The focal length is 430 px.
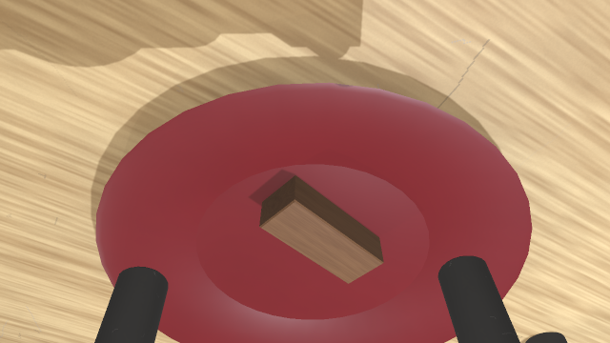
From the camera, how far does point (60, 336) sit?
1.034 feet

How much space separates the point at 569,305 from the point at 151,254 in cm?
27.0

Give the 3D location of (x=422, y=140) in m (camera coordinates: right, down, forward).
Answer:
(0.052, -0.014, 0.190)

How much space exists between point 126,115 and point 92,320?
17.9 cm

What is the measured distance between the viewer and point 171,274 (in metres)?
0.254

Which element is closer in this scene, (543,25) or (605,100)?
(543,25)

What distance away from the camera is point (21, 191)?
8.92 inches

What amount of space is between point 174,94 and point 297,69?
5.6cm

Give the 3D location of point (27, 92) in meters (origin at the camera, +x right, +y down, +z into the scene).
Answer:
(-0.122, -0.035, 0.190)

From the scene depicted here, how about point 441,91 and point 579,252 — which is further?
point 579,252

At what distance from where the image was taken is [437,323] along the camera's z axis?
279 millimetres

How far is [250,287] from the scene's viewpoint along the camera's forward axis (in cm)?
27.1

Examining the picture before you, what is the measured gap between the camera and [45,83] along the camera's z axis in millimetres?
187

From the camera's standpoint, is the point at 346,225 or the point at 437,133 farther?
the point at 346,225

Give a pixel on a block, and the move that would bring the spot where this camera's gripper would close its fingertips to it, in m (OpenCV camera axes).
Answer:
[320,231], offset (0.008, 0.001, 0.095)

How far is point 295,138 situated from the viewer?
0.630 ft

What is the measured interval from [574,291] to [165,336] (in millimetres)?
281

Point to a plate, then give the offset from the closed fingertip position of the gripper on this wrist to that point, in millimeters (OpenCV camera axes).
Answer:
(351,161), offset (22, -33, 90)

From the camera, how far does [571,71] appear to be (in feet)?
0.601
